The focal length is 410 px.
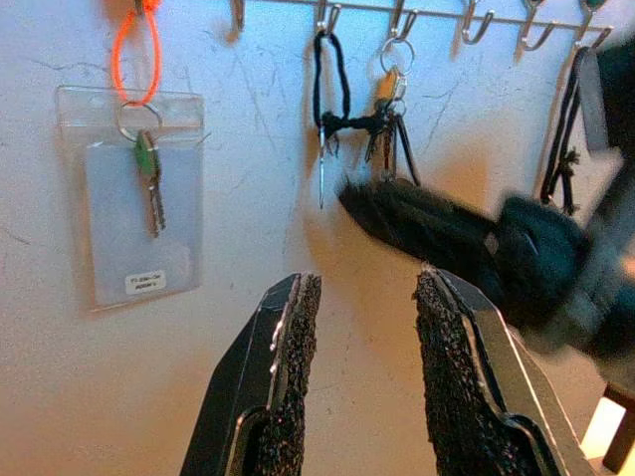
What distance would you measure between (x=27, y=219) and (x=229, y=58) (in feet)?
0.29

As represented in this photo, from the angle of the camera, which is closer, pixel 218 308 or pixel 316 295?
pixel 316 295

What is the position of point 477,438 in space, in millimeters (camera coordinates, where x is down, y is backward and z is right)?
(34, -68, 27)

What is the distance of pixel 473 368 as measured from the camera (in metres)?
0.07

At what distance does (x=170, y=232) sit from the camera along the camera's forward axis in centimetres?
15.5

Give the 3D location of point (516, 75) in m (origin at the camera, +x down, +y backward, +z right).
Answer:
(-0.086, -0.211, 0.104)

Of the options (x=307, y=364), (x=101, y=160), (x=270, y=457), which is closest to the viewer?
(x=270, y=457)

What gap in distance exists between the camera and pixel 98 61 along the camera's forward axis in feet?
0.42

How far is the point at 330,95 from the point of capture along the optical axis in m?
0.17

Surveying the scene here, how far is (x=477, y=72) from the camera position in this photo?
0.20 meters

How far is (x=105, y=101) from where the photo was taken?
131mm

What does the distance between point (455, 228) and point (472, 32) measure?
0.10 m

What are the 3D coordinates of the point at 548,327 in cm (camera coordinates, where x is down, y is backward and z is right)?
(2.9, -13.1, 7.5)

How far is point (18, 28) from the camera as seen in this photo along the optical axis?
0.12 meters

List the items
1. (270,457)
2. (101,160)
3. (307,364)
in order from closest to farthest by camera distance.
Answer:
(270,457) → (307,364) → (101,160)

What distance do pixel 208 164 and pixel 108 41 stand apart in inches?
1.93

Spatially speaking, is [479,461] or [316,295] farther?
[316,295]

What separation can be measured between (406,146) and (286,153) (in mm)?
59

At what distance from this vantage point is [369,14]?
16.1cm

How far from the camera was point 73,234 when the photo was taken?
141 millimetres

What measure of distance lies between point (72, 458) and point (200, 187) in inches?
5.12

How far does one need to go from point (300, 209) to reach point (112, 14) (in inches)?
3.69

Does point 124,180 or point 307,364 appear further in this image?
point 124,180
